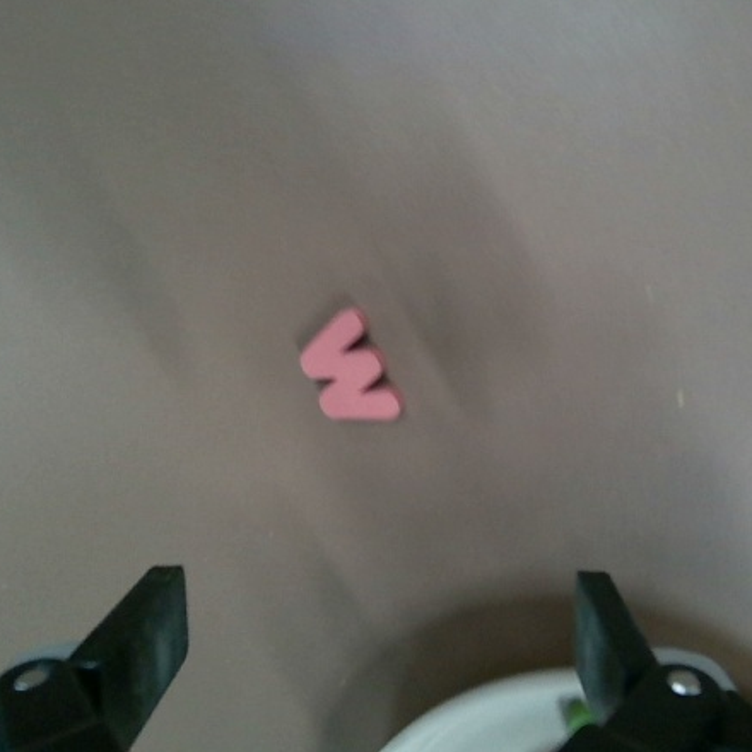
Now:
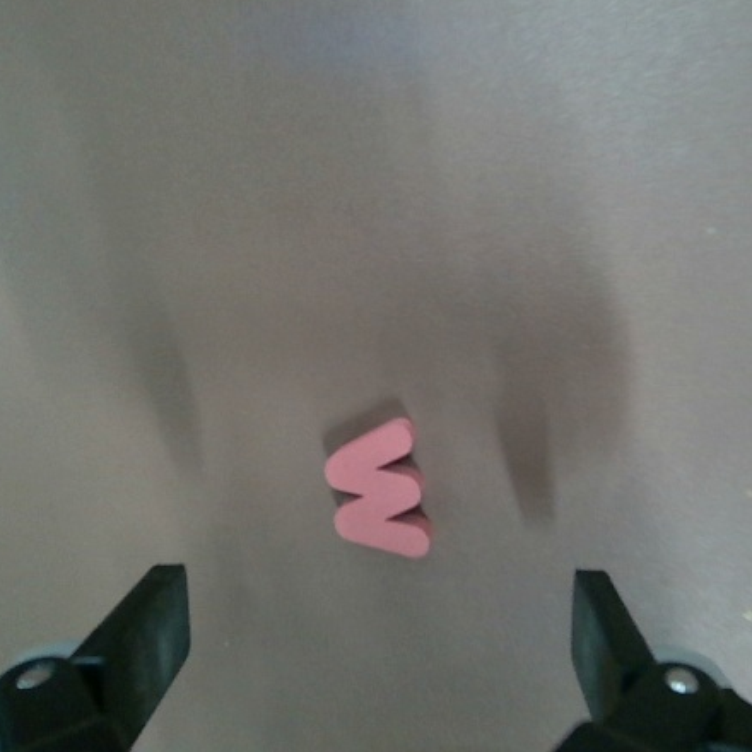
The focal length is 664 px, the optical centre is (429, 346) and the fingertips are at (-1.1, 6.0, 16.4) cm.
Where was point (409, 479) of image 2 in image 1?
[370, 356]
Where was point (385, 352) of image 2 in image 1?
[327, 258]
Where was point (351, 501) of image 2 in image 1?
[328, 386]
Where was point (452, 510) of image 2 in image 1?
[412, 376]
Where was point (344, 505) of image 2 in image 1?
[323, 390]
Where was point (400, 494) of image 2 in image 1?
[366, 370]
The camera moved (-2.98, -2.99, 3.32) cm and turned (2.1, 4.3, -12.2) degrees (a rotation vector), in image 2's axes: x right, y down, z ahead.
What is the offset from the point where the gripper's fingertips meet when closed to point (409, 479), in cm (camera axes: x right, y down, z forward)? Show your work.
Match in image 1: (370, 356)
Lens distortion: small
With the camera's turn undone = (370, 356) rotated by (-2.1, -4.3, 12.2) degrees = (316, 362)
Parallax in y = 362 − 479 = -117 px
Pixels from centre = 362 − 346 = 16 px
Depth = (focal length × move down − pixels from centre × move ahead) ÷ parallax = (664 × (-2.99) − 16 × 3.32) ÷ (-117) = (-1985.36 − 53.12) ÷ (-117) = -2038.48 ÷ (-117) = 17.4 cm
Right of the camera = (x − centre x) × depth ÷ focal length = (409 − 429) × 17.4 ÷ 664 = -0.5 cm
Down from the camera = (y − centre y) × depth ÷ focal length = (479 − 346) × 17.4 ÷ 664 = 3.5 cm
From the fingertips = (right, down, depth) − fingertips = (-0.5, 3.5, 17.4) − (-1.1, 6.0, 16.4) = (0.6, -2.5, 1.0) cm
Between the fingers? no
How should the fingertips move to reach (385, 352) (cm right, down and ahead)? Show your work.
Match in image 1: (327, 258)
Lens distortion: small
With the camera's turn undone = (327, 258) rotated by (-2.1, -4.3, 12.2) degrees = (295, 256)
Parallax in y = 256 − 352 = -96 px
Pixels from centre = 256 − 346 = -90 px
Depth = (focal length × move down − pixels from centre × move ahead) ÷ parallax = (664 × (-2.99) − (-90) × 3.32) ÷ (-96) = (-1985.36 − (-298.8)) ÷ (-96) = -1686.56 ÷ (-96) = 17.6 cm
Right of the camera = (x − centre x) × depth ÷ focal length = (385 − 429) × 17.6 ÷ 664 = -1.2 cm
Down from the camera = (y − centre y) × depth ÷ focal length = (352 − 346) × 17.6 ÷ 664 = 0.2 cm
From the fingertips = (right, down, depth) − fingertips = (-1.2, 0.2, 17.6) − (-1.1, 6.0, 16.4) = (-0.1, -5.8, 1.2) cm
Between the fingers? no
